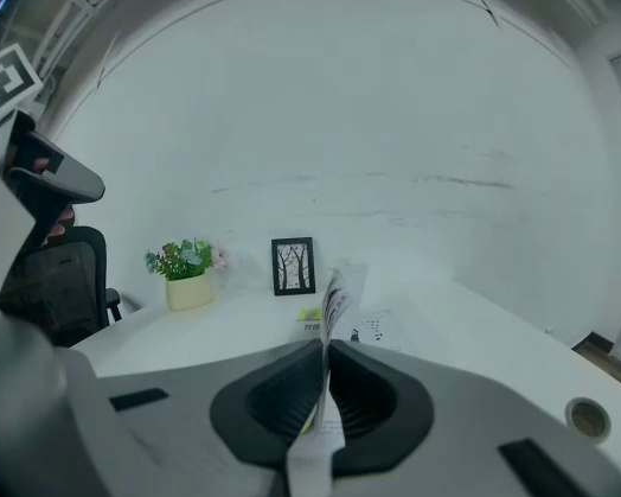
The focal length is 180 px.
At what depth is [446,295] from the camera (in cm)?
37.1

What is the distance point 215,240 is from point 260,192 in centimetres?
21.4

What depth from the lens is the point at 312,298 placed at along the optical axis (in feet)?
1.49

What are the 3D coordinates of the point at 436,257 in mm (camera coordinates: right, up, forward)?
(371, -28, 454)

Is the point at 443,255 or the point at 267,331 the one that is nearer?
the point at 267,331

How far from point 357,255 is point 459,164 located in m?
0.42

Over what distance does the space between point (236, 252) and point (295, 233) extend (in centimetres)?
19.9

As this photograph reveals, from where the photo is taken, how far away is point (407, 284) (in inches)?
18.30

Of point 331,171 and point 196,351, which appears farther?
point 331,171

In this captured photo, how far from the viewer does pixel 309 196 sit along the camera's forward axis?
48.5 cm

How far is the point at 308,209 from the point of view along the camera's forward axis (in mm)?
491

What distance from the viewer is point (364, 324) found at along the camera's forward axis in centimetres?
29.8

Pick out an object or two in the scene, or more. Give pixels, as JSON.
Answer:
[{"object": "raised pages", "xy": [337, 298]}]

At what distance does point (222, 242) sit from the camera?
1.788 feet

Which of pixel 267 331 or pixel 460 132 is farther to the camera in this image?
pixel 460 132

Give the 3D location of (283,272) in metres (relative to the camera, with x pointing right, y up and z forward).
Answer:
(-0.073, -0.065, 0.488)

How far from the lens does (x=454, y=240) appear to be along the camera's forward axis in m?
0.44

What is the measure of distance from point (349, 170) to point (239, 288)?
1.595 feet
